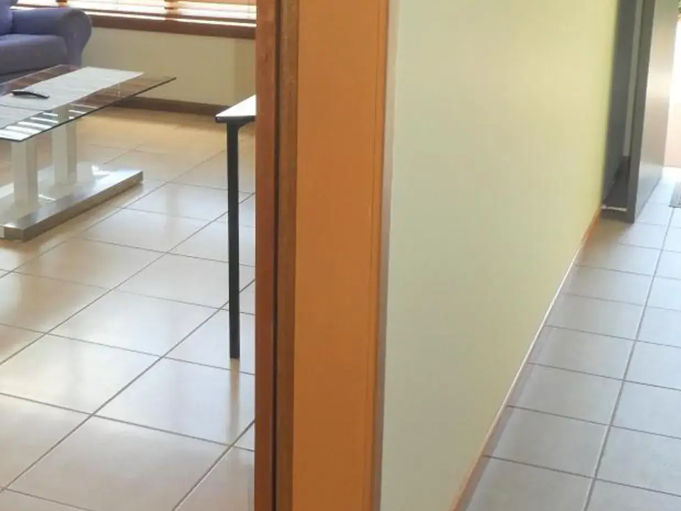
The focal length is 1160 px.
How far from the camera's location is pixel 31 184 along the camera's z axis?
4368mm

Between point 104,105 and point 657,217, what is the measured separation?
2.22 m

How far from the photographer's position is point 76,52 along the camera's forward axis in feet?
19.1

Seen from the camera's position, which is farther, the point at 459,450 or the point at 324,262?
the point at 459,450

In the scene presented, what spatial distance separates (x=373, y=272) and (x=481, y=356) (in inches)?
38.6

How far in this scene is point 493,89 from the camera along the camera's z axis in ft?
8.18

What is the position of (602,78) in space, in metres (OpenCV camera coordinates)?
(0.95, -0.65, 4.36)

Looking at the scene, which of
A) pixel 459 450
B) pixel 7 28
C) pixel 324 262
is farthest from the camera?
pixel 7 28

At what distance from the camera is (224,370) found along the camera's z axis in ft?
10.6

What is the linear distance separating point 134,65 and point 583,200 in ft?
9.67

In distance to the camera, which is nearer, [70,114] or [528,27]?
[528,27]

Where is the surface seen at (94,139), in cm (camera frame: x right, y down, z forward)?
(-122, -57, 568)

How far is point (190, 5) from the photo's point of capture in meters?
6.09

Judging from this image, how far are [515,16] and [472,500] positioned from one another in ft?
3.58

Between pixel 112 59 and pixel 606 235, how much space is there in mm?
3001

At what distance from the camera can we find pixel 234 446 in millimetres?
2845

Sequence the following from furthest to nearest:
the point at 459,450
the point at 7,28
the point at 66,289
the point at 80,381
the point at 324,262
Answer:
the point at 7,28, the point at 66,289, the point at 80,381, the point at 459,450, the point at 324,262

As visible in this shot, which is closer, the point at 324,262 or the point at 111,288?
the point at 324,262

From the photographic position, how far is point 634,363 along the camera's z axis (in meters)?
3.46

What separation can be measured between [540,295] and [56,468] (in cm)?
152

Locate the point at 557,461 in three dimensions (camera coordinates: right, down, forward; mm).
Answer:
(509, 485, 2909)

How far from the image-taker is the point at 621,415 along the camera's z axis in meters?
3.15

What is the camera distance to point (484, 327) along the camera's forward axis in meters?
2.73
